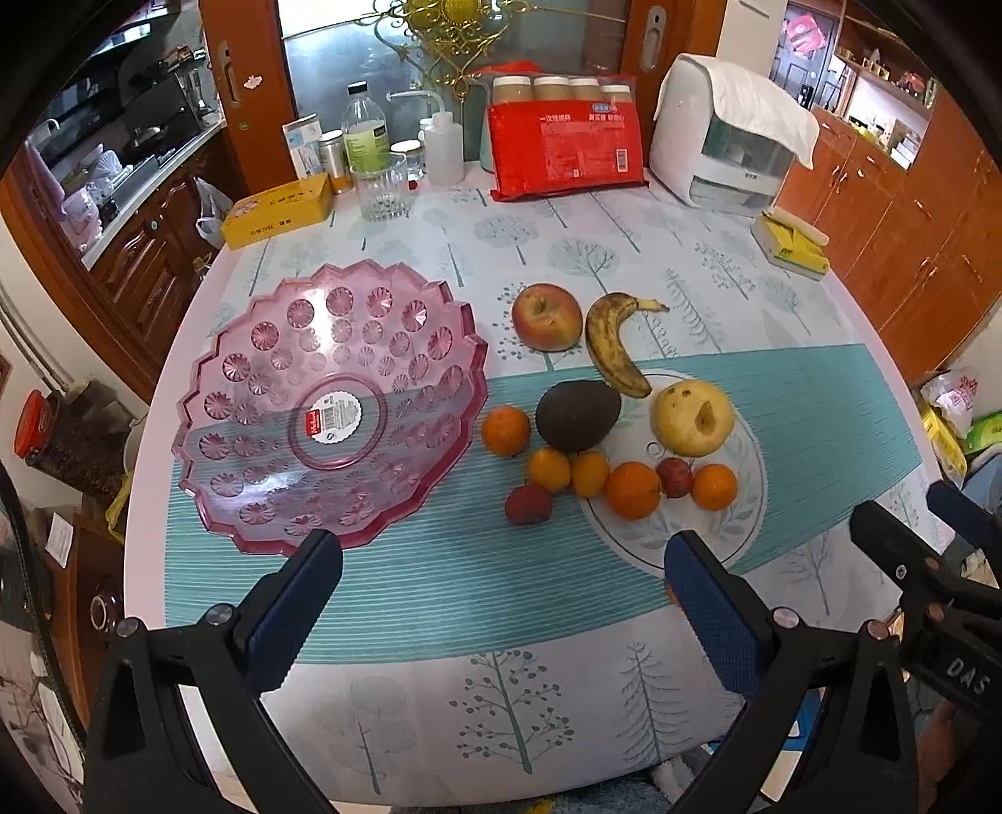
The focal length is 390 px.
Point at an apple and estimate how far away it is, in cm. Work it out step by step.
Position in the image: (547, 316)
Edge pixels: (511, 317), (582, 317)
Size in pixels = 582 − 511 = 71 px
Real size ≈ 6.5 cm
Distance from the camera = focal length × real size / size in pixels = 390 × 6.5 / 71 = 35.7 cm
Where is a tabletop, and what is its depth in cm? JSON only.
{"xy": [401, 601], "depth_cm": 25.9}
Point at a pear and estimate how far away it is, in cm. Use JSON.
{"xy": [692, 416], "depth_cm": 28.4}
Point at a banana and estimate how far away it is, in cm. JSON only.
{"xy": [617, 345], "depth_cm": 34.3}
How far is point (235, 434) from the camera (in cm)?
28.7
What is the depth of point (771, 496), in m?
0.302
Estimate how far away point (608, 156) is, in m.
0.493
